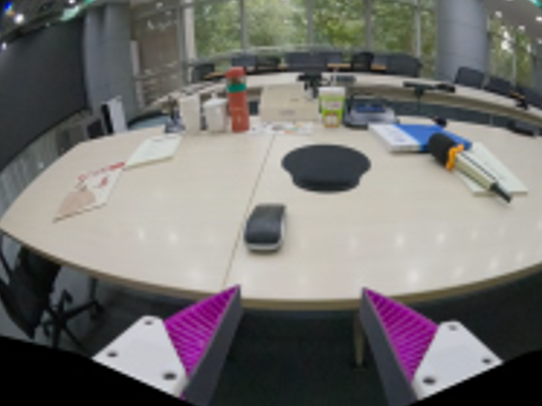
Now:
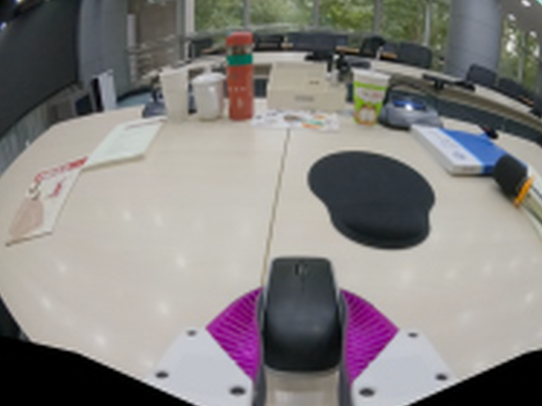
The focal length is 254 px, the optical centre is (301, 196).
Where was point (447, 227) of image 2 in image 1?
[374, 181]
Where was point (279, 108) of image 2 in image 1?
[269, 121]
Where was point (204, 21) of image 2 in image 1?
[204, 45]
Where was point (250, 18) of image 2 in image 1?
[249, 40]
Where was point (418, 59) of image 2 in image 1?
[407, 68]
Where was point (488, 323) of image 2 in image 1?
[394, 231]
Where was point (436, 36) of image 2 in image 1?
[431, 43]
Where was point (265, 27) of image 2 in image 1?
[264, 48]
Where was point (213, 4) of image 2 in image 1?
[212, 27]
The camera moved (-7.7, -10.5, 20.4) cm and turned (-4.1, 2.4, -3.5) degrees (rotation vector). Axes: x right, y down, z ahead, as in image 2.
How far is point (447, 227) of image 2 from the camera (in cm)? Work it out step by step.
In image 1: (374, 181)
Lens distortion: too large to triangulate
Estimated depth ≈ 32.2 cm
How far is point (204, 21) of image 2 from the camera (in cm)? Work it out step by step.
In image 1: (204, 45)
Lens distortion: too large to triangulate
Estimated depth ≈ 409.9 cm
